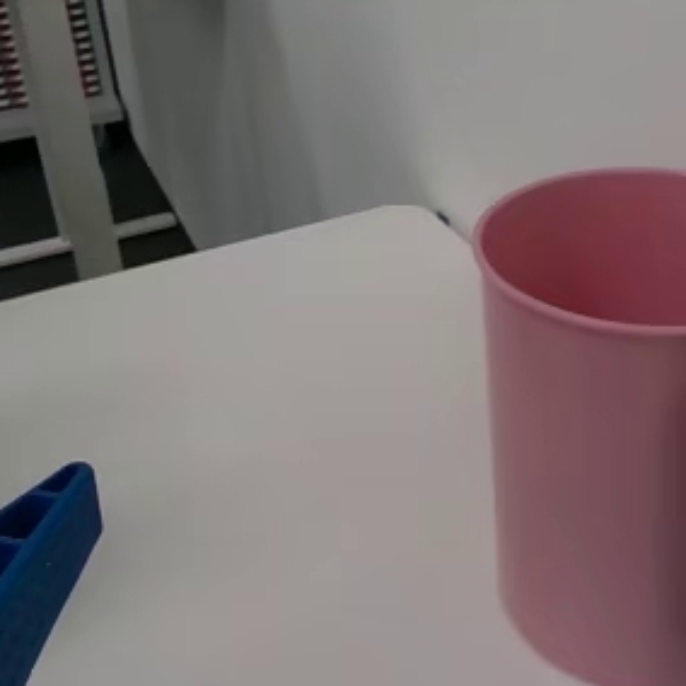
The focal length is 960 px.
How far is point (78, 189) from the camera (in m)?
1.691
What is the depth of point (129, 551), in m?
0.582
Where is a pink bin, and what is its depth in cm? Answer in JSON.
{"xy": [607, 336], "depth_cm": 38.3}
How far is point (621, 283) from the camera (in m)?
0.546
